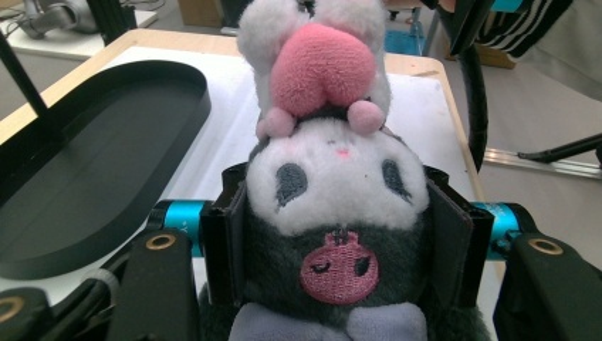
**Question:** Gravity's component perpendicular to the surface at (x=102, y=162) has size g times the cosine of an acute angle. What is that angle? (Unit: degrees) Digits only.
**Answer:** 1

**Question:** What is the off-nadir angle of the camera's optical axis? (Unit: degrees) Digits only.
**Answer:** 45

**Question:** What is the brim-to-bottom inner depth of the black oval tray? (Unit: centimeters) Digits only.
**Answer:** 2.8

